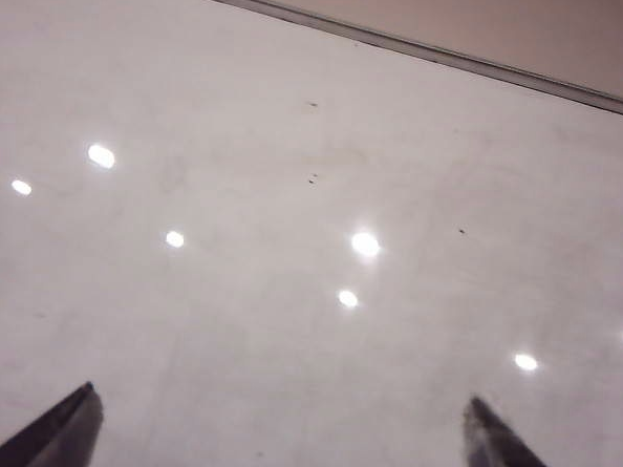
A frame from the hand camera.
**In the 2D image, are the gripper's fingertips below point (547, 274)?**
yes

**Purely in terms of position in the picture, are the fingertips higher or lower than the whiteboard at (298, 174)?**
lower

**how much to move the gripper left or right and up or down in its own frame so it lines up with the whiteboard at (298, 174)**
left 0.018 metres and down 0.093 metres

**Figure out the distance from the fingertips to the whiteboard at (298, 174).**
0.298 metres

